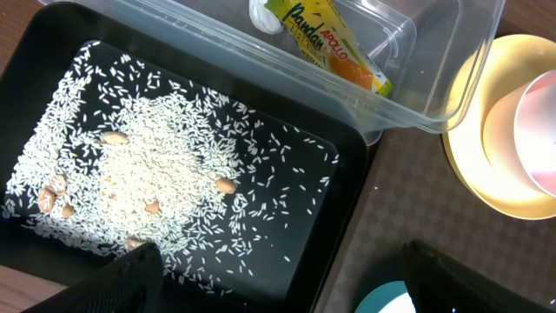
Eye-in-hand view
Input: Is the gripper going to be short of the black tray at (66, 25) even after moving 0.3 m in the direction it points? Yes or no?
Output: no
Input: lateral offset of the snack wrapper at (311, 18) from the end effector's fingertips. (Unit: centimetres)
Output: right: 2.6 cm
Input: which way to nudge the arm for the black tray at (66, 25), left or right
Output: left
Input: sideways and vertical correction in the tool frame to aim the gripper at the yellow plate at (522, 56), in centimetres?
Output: right: 26.0 cm, then up: 3.7 cm
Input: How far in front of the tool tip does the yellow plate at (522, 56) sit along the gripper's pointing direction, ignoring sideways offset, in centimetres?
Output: 24.6 cm
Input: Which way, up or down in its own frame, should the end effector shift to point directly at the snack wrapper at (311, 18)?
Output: up
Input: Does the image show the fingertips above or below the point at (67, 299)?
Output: above
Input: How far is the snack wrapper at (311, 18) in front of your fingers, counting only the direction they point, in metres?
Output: 0.183 m
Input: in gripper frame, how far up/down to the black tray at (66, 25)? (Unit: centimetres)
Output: up: 6.8 cm
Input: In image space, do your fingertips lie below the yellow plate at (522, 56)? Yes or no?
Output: yes
